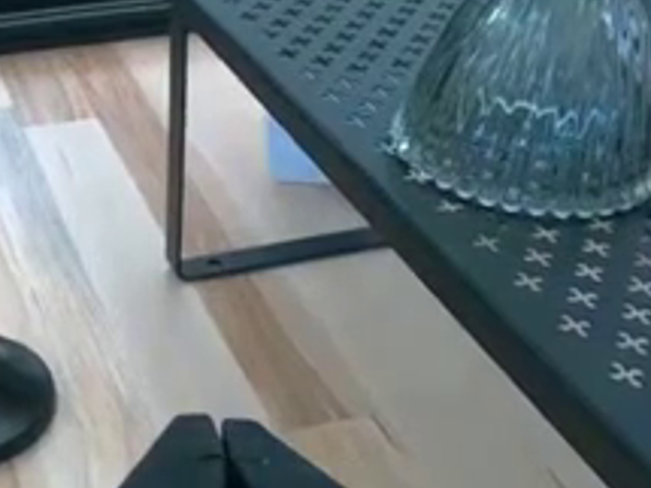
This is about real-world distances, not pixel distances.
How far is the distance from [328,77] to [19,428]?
16.4 cm

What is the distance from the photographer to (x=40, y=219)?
1.541 feet

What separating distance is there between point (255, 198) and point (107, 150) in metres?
0.092

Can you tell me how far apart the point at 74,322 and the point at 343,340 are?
0.113 meters

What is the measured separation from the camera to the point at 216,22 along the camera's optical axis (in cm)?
34.1

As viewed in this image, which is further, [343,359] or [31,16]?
[31,16]

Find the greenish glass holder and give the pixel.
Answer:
(549, 13)

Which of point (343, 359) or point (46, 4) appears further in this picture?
point (46, 4)

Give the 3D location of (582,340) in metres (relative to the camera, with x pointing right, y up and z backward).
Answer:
(0.050, -0.020, -0.212)

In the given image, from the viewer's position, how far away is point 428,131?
0.865 feet

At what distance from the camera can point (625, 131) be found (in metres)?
0.255

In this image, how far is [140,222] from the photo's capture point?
47.7cm

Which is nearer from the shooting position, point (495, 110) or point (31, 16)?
point (495, 110)

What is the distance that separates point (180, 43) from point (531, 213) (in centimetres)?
18.2

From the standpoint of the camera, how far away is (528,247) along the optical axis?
0.240 metres

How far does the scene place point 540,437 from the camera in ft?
1.267

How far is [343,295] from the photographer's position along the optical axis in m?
0.448

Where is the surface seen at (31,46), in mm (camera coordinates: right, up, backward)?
(-194, 130, -636)
